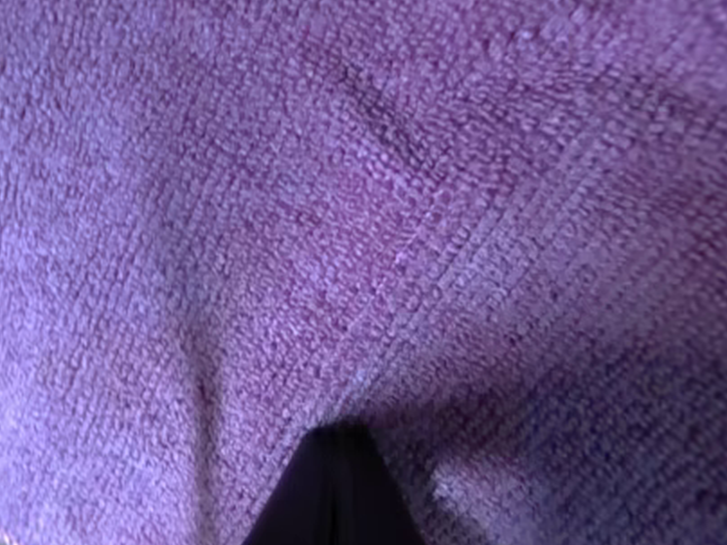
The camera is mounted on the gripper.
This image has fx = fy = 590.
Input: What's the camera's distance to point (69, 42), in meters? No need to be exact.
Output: Approximately 0.09 meters.
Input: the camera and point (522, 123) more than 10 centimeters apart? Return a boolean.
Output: False
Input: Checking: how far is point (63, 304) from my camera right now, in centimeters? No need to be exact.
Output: It's 11 centimeters away.
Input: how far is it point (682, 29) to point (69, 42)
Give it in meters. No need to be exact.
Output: Roughly 0.09 meters.
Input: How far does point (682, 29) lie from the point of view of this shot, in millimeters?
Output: I'd estimate 70 millimeters.
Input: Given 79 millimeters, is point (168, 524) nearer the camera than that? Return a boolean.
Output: False
